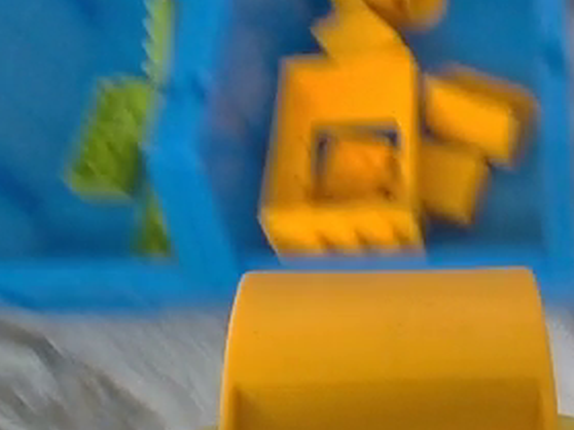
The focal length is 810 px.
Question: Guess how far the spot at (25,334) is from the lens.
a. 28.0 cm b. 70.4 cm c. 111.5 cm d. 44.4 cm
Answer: d

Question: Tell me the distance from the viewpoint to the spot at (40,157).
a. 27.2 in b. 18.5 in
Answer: b

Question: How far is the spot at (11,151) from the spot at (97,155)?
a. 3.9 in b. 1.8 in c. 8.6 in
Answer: b

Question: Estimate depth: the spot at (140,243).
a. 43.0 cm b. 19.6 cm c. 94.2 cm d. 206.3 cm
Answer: a

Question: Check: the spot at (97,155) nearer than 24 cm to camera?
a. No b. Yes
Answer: a

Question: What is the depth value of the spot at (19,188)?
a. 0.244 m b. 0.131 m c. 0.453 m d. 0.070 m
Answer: c

